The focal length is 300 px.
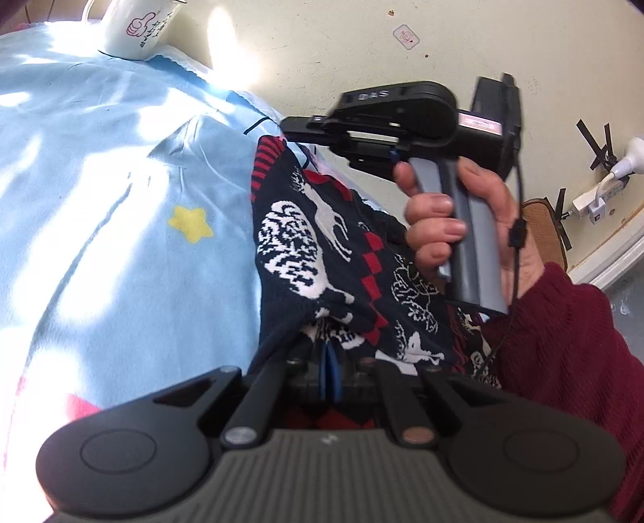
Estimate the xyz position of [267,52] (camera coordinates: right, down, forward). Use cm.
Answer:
(-7.8, -28.4, 29.5)

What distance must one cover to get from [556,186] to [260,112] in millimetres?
549

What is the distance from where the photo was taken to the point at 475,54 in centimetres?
29.3

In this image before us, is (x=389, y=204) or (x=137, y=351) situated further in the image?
(x=389, y=204)

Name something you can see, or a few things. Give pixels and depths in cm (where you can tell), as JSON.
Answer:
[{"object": "dark knitted reindeer-pattern sweater", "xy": [318, 241]}, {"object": "light-blue printed sheet", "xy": [100, 181], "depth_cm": 11.7}]

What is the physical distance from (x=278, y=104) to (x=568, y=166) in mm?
537

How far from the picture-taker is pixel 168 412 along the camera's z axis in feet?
0.21

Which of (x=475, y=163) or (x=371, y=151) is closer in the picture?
(x=475, y=163)

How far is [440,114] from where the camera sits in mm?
143

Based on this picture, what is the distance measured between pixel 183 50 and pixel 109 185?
302 mm

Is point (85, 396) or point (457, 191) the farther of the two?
point (457, 191)

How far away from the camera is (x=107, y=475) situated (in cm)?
3.7

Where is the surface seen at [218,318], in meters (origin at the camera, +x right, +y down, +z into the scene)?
(-0.052, 0.019, 0.133)

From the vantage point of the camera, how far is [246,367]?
12.8 cm

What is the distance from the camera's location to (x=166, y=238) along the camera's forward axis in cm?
13.6

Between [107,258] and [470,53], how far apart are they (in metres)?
0.46

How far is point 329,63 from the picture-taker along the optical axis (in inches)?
12.35

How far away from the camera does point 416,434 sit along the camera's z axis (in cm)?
5.9
